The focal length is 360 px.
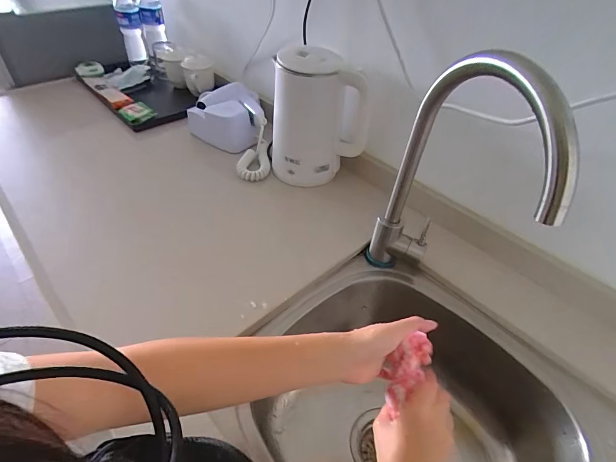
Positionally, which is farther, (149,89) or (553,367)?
(149,89)

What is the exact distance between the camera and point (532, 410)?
50.0cm

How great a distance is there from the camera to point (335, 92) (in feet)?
1.966

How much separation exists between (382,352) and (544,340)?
1.036 feet

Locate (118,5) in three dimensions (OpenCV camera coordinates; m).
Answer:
(-0.465, -0.553, 0.885)

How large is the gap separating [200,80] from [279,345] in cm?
75.7

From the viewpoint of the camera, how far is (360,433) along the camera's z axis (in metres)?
0.578

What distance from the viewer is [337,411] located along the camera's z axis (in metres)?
0.585

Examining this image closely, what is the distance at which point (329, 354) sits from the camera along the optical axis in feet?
1.134

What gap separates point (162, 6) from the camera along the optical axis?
2.935 feet

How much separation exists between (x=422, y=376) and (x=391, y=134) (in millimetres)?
451

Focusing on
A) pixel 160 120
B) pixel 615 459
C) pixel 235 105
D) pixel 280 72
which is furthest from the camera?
pixel 160 120

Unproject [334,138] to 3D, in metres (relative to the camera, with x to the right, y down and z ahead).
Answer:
(0.051, -0.181, 0.707)

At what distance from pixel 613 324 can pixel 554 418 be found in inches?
6.44

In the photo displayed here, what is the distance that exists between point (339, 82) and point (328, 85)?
0.057 feet

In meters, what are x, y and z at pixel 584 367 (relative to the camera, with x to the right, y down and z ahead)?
(0.382, 0.189, 0.498)

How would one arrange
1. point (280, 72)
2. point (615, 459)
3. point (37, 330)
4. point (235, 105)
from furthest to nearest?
1. point (235, 105)
2. point (280, 72)
3. point (615, 459)
4. point (37, 330)

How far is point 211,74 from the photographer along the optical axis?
0.855 meters

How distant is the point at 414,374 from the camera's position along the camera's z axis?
38.5 cm

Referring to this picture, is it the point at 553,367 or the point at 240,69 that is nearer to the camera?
the point at 553,367

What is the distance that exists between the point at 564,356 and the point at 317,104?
540mm

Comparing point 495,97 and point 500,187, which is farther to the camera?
point 500,187

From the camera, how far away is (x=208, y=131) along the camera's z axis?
788mm
